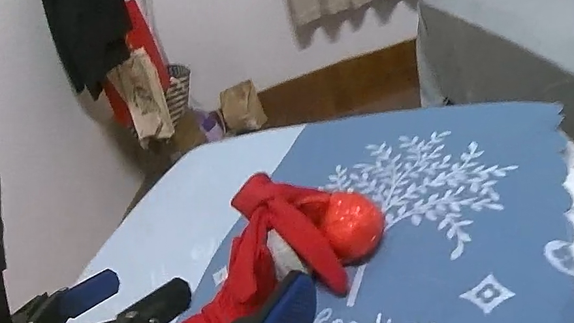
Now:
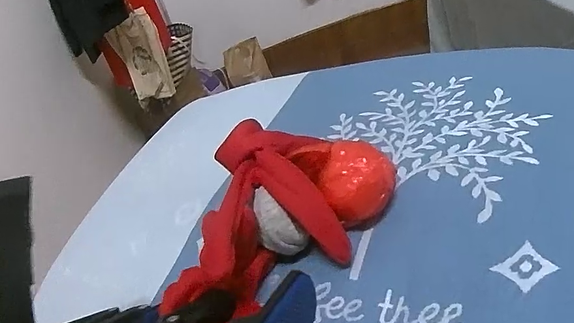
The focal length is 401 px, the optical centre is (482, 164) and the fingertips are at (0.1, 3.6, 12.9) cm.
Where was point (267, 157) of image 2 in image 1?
[278, 205]
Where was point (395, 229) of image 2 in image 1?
[384, 265]
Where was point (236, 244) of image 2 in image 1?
[256, 278]
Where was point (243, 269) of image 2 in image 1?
[261, 300]
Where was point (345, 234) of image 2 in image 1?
[342, 269]
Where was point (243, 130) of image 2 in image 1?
[255, 182]
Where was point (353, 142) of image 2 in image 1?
[348, 192]
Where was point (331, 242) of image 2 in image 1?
[331, 275]
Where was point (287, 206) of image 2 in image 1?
[295, 245]
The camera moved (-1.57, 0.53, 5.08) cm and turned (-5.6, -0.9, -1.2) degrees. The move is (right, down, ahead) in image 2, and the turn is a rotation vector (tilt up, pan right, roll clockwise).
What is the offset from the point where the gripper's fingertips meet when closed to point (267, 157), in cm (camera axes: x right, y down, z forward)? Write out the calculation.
Match in image 1: (278, 205)
Lens distortion: too large to triangulate
Depth by eye ≈ 21.4 cm
Right of the camera ≈ -12.8 cm
Down from the camera ≈ -0.4 cm
From the fingertips = (right, down, depth) - fingertips = (-12.8, -0.4, 21.4) - (0.1, 3.6, 12.9) = (-12.9, -4.0, 8.5) cm
If I closed now, would that point be between the fingertips? no
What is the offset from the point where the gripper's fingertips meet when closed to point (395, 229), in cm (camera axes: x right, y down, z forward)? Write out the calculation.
Match in image 1: (384, 265)
Lens distortion: small
Corrected for the turn = (384, 265) rotated by (5.6, 0.9, 1.2) degrees = (391, 222)
Disparity in y = 222 - 229 = -7 px, too small to triangulate
Depth by eye ≈ 23.5 cm
Right of the camera = (x - centre x) * depth / focal length = (395 - 482) * 23.5 / 401 = -5.1 cm
Down from the camera = (y - centre y) * depth / focal length = (229 - 164) * 23.5 / 401 = 3.8 cm
From the fingertips = (right, down, depth) - fingertips = (-5.1, 3.8, 23.5) - (0.1, 3.6, 12.9) = (-5.2, 0.2, 10.6) cm
If I closed now, would that point be between the fingertips? no
